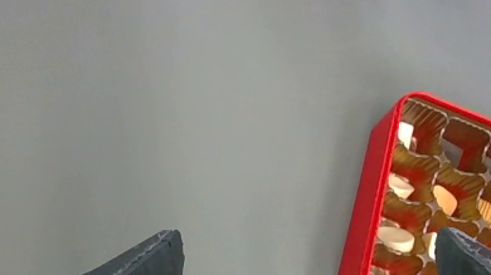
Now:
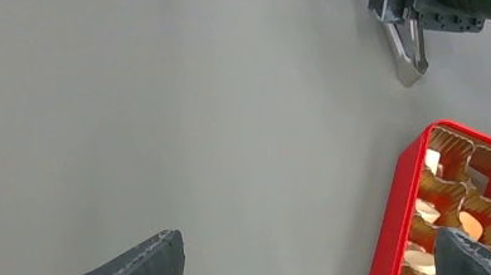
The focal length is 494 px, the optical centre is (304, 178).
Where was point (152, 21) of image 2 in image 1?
out of view
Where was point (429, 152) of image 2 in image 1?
[402, 125]
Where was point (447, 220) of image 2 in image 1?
[421, 195]
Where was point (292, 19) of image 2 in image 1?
out of view
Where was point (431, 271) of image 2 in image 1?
[405, 248]
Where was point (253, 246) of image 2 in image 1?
[222, 228]
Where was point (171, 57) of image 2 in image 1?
[129, 30]
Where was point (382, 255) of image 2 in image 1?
[355, 233]
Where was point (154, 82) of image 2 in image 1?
[111, 57]
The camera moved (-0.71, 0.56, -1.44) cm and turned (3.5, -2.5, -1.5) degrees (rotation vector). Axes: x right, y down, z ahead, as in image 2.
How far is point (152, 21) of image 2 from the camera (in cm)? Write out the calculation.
Same point in image 1: out of view, so can't triangulate
Estimated depth ≈ 44.8 cm
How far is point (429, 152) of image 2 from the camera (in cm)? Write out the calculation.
Same point in image 1: (402, 125)
Lens distortion: small
Corrected for the turn = (402, 125) rotated by (-3.5, 2.5, 1.5) degrees = (425, 158)
Disparity in y = 158 - 152 = 6 px, too small to triangulate
Estimated depth ≈ 44.1 cm
